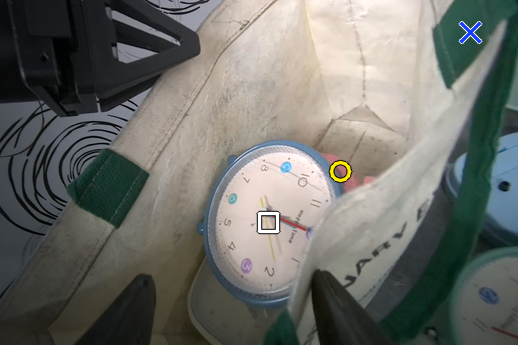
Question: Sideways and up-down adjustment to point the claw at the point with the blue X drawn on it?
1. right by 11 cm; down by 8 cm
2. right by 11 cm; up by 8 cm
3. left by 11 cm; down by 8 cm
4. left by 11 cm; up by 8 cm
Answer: 2

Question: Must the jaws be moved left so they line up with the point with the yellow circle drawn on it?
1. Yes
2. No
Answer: 2

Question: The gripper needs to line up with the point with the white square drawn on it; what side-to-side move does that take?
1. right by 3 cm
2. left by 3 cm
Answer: 1

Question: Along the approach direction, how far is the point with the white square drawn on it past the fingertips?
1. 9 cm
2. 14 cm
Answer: 1

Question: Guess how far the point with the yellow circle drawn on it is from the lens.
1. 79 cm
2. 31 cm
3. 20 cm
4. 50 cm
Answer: 3

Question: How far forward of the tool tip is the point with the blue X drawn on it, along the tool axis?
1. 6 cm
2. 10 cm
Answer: 1

